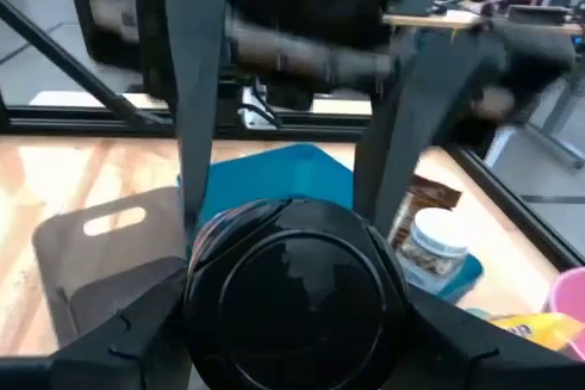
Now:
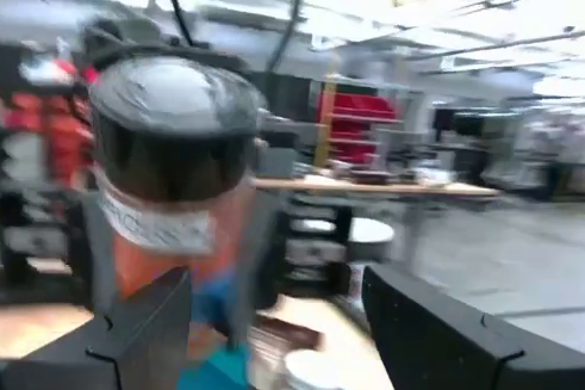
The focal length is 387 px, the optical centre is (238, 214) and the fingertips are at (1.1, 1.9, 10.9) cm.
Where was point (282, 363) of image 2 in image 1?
[409, 219]
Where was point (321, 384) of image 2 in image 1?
[449, 243]
